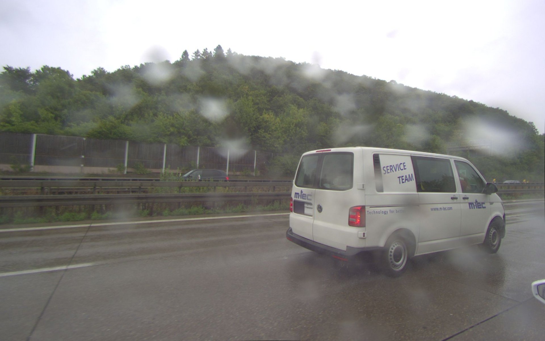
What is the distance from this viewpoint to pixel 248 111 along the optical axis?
39.6 m

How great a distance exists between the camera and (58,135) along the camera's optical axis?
28255 millimetres

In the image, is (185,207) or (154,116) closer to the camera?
(185,207)

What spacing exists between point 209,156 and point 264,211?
33.8 m

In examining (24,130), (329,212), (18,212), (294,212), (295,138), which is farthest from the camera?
(295,138)

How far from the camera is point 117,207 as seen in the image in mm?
9347

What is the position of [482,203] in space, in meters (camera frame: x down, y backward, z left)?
(0.52, -4.87, -3.63)

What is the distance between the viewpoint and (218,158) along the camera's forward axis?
120 ft

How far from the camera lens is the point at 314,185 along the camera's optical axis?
3424 millimetres

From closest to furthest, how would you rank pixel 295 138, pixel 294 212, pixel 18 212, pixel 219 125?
pixel 294 212
pixel 18 212
pixel 219 125
pixel 295 138

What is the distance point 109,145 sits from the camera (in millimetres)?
30490

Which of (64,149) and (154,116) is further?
(154,116)

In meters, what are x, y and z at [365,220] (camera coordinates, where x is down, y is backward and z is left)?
(0.62, -3.78, -1.22)

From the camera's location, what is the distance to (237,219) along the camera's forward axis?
36.1 feet

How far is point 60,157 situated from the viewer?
28261mm

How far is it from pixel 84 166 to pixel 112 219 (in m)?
25.6

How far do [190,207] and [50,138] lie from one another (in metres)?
26.8

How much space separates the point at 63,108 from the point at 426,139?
65.5 metres

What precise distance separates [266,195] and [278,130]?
136 ft

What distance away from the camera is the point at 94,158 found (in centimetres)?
2977

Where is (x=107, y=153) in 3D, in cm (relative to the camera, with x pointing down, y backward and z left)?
(-202, -3034, 1819)

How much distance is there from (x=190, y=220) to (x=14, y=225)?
4.76 metres
